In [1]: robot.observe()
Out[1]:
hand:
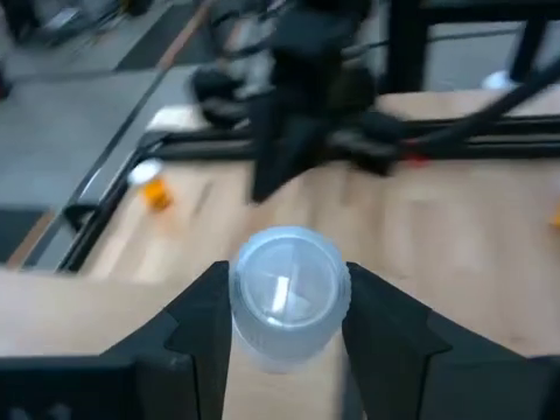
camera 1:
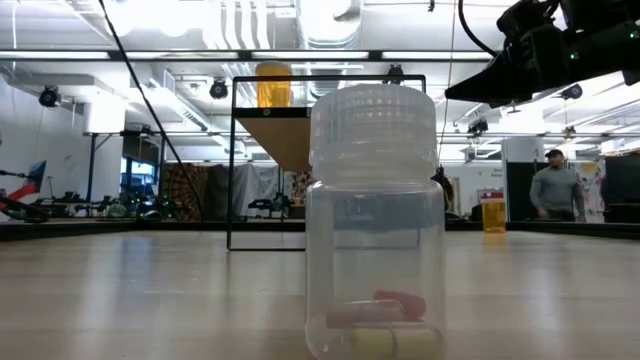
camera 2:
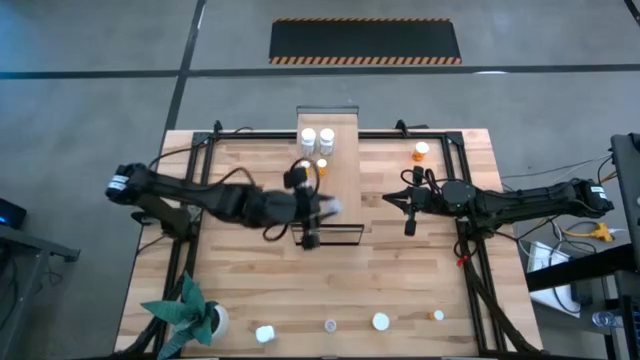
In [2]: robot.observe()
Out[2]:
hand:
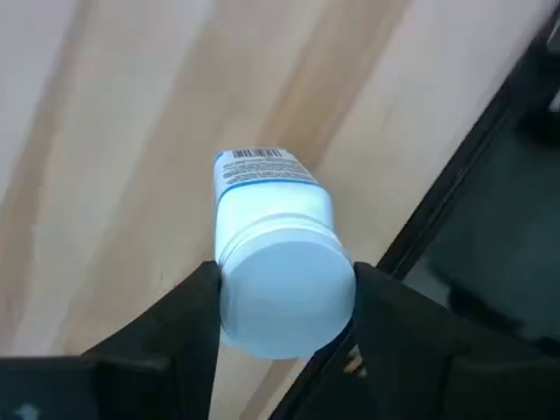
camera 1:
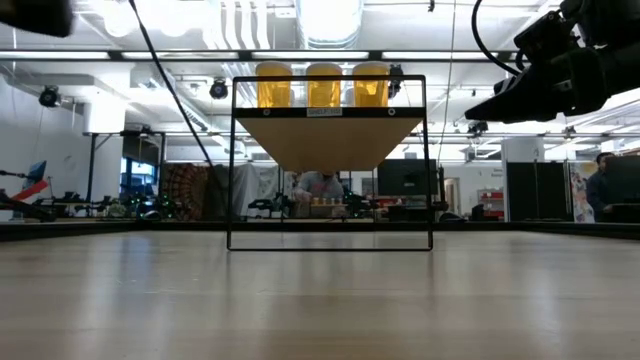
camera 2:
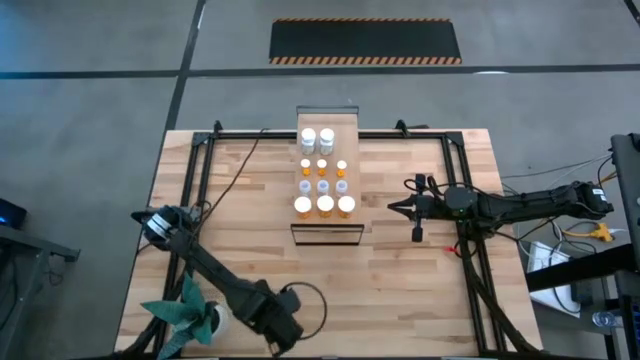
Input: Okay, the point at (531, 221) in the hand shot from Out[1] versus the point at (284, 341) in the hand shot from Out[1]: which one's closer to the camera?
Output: Going with the point at (284, 341) in the hand shot from Out[1].
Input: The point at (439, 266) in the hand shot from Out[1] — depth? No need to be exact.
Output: Close to 0.45 meters.
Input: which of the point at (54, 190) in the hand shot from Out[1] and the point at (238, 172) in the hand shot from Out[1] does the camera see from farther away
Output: That would be the point at (54, 190) in the hand shot from Out[1].
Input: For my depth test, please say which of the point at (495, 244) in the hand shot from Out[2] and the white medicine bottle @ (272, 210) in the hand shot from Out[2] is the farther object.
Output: The point at (495, 244) in the hand shot from Out[2].
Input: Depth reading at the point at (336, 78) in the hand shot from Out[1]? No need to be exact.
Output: That's 0.29 meters.
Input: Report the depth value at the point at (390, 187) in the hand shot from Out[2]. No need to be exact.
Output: Approximately 0.19 meters.
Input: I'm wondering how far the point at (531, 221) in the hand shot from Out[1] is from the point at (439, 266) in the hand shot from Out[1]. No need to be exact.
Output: Just about 0.13 meters.
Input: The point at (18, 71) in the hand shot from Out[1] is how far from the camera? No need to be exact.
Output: It's 3.41 meters away.
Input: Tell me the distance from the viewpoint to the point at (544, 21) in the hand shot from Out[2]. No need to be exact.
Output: It's about 0.18 meters away.
